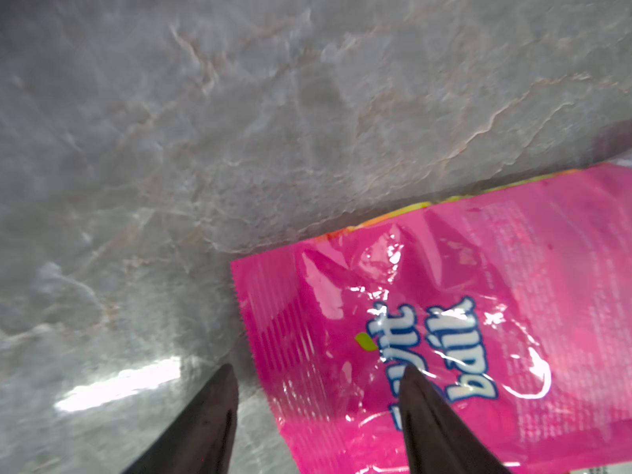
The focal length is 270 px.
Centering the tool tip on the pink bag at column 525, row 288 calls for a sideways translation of 8 centimetres to the right.
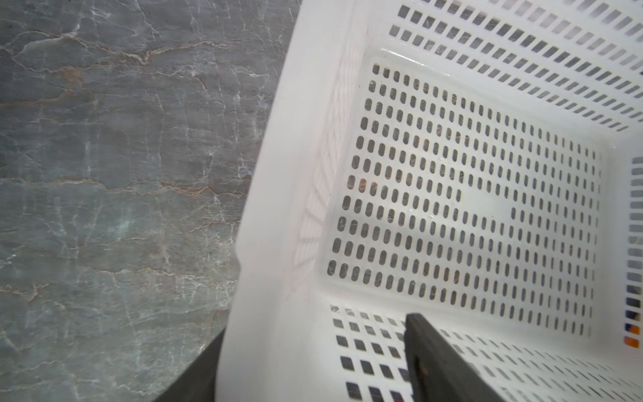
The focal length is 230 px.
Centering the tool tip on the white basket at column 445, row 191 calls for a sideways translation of 10 centimetres to the right.
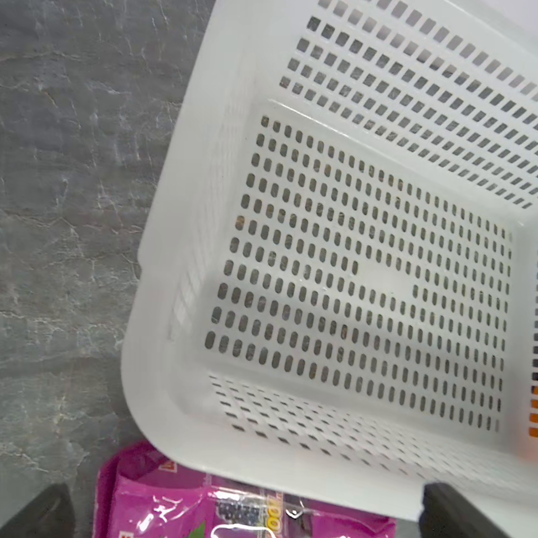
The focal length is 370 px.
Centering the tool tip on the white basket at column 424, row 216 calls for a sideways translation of 16 centimetres to the right.
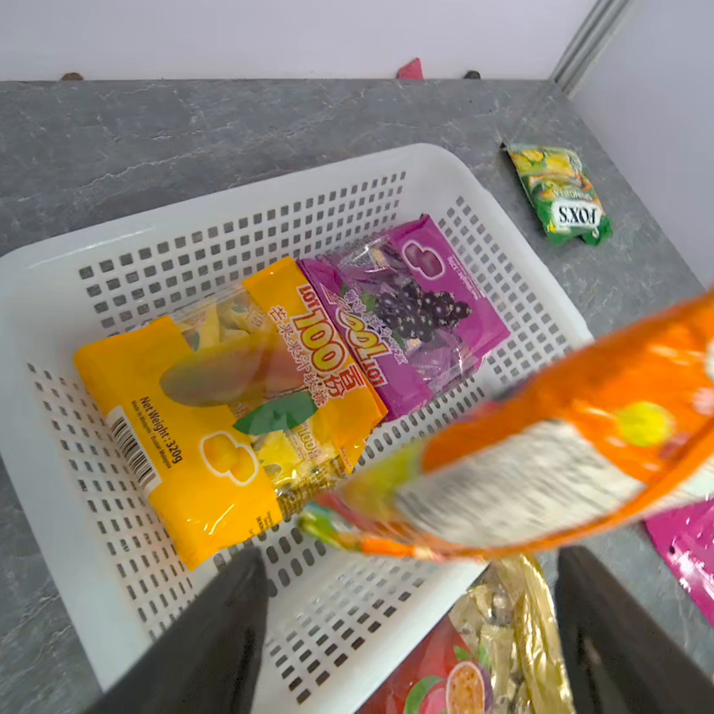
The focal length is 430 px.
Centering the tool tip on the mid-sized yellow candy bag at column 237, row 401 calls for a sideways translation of 10 centimetres to the left.
